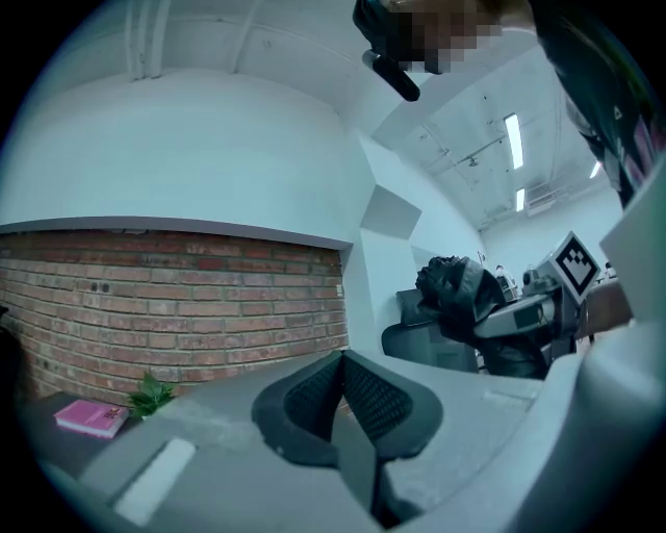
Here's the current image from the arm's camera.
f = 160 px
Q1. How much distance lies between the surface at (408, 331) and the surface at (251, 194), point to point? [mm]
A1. Approx. 822 mm.

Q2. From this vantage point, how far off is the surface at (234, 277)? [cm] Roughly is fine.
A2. Approx. 54 cm.

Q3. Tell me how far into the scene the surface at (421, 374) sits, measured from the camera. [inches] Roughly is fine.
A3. Approx. 3 in.

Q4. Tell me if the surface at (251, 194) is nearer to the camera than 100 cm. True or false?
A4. True.

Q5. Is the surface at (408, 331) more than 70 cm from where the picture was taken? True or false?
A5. False.

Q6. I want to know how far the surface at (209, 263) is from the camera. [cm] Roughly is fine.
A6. Approx. 50 cm.

